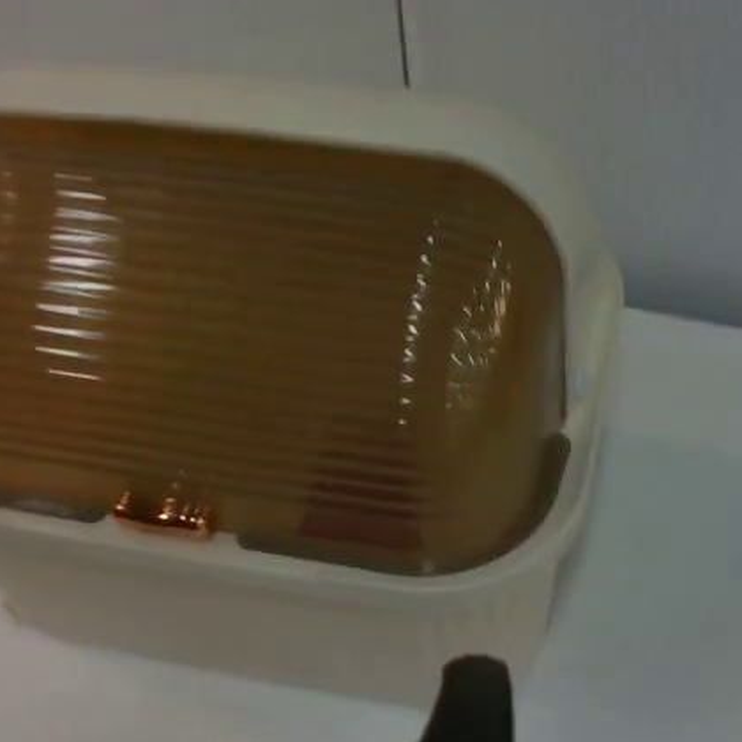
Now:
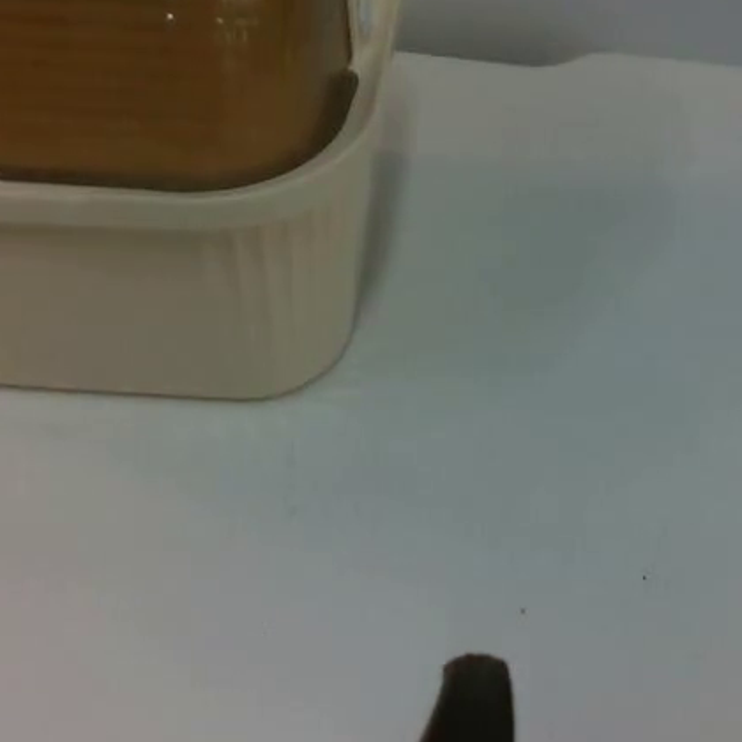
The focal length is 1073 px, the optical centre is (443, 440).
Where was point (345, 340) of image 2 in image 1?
[535, 642]
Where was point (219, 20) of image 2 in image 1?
[448, 424]
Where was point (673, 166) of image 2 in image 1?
out of view
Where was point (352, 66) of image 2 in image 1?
[565, 428]
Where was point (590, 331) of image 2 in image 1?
out of view
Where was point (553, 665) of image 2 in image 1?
out of view
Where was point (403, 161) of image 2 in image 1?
[605, 431]
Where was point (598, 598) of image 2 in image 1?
out of view
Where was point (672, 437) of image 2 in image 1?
out of view
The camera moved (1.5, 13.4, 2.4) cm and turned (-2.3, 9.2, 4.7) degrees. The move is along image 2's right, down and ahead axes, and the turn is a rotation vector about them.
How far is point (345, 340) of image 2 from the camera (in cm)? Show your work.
In image 1: (535, 642)
Lens distortion: small
Corrected for the turn = (535, 642) rotated by (2.3, -9.2, -4.7) degrees = (377, 596)
Shift in y = 596 - 340 = 256 px
Pixels from centre = 596 - 440 = 156 px
Depth = (focal length · move down - pixels from centre · move ahead) / shift = (1073 · 13.4 - 156 · 2.4) / 256 = (14378.2 - 374.4) / 256 = 14003.8 / 256 = 54.7 cm
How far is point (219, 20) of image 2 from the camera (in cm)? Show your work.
In image 1: (448, 424)
Lens distortion: small
Corrected for the turn = (448, 424) rotated by (2.3, -9.2, -4.7) degrees = (271, 387)
Shift in y = 387 - 20 = 367 px
Pixels from centre = 387 - 440 = -53 px
Depth = (focal length · move down - pixels from centre · move ahead) / shift = (1073 · 13.4 - (-53) · 2.4) / 367 = (14378.2 - (-127.2)) / 367 = 14505.4 / 367 = 39.5 cm
